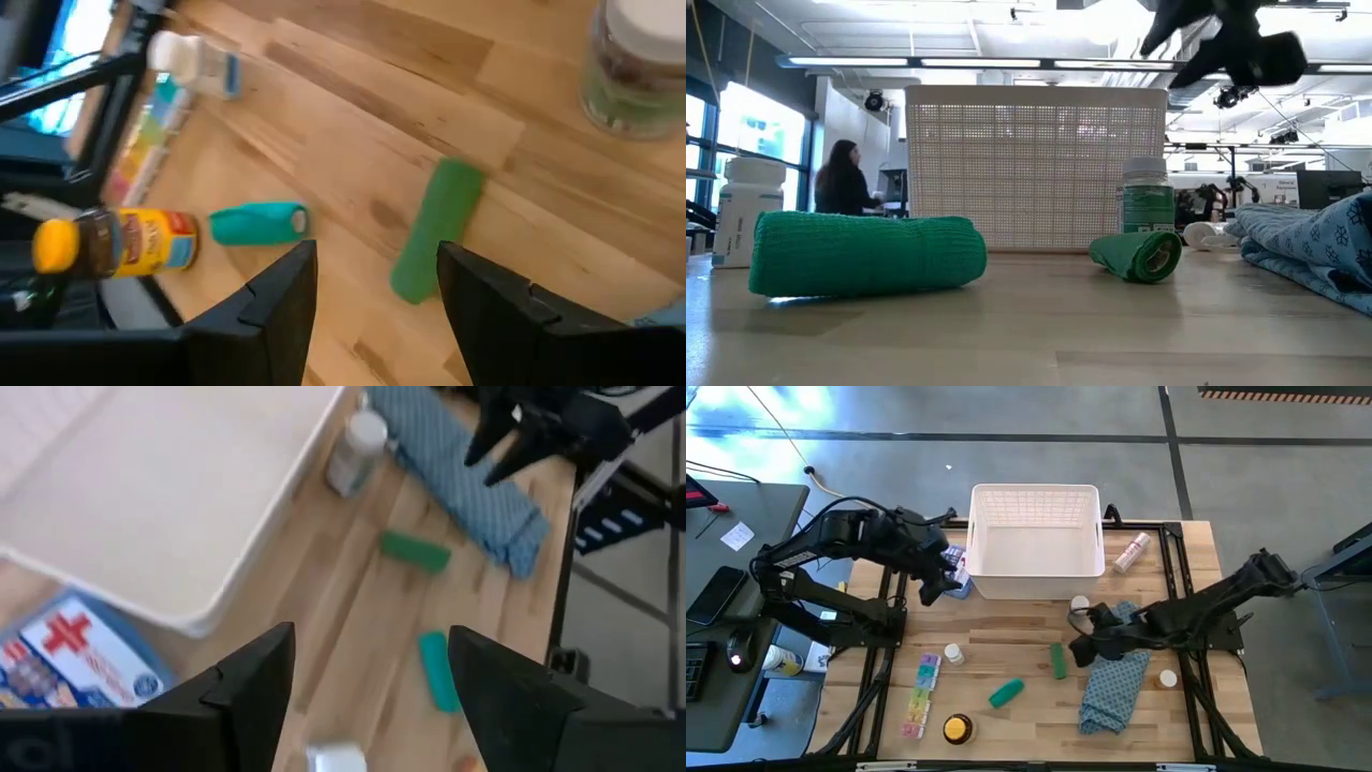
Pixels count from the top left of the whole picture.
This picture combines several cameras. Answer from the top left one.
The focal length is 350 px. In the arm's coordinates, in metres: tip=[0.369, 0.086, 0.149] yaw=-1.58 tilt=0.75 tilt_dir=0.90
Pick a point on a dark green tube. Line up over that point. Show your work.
Dark green tube: at (434, 231)
Going straight down, the gripper lands at: (505, 236)
Error right in the image ≈ -0.041 m
Error up in the image ≈ 0.004 m
Image right, in the arm's axes = (cos(yaw), sin(yaw)) = (cos(-1.58), sin(-1.58)) = (-0.009, -1.000)
Image up, in the arm's axes = (-sin(yaw), cos(yaw)) = (1.000, -0.009)
Move = error right × image right + error up × image up = -0.041 × (-0.009, -1.000) + 0.004 × (1.000, -0.009) = (0.004, 0.041) m
Goal = tip + move = (0.369, 0.086) + (0.004, 0.041) = (0.373, 0.127) m
Distance to move = √(0.004² + 0.041²) = 0.041 m
Lined up already (within 0.02 m)? 0.041 ≥ 0.02, so no
